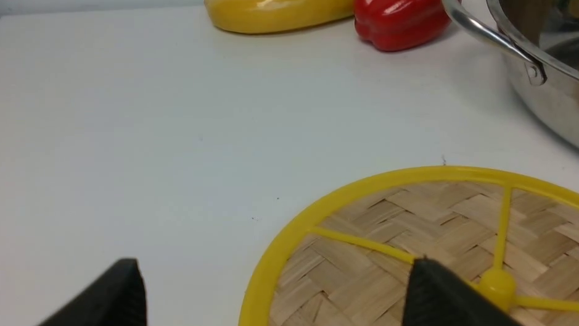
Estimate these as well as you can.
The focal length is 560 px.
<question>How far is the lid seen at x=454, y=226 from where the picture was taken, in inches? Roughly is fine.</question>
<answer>About 11in</answer>
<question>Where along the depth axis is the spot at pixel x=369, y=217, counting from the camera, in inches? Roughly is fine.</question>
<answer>About 11in</answer>
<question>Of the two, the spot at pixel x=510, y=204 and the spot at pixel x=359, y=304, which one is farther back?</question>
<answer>The spot at pixel x=510, y=204</answer>
